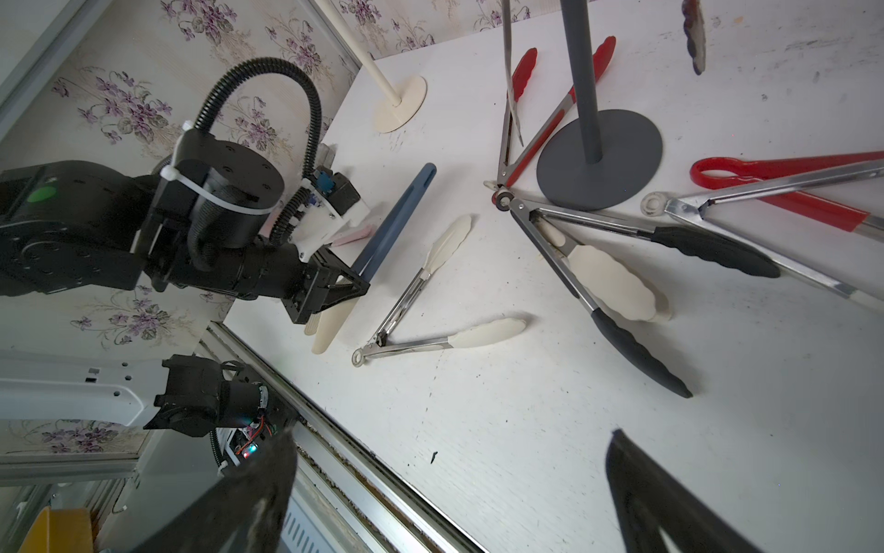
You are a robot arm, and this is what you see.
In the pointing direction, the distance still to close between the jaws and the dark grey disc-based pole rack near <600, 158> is 33.4 cm.
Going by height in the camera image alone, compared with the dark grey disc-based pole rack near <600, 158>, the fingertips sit lower.
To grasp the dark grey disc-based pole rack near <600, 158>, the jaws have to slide right.
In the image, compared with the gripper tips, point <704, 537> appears lower.
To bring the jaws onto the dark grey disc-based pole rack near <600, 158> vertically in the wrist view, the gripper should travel 3.7 cm up.
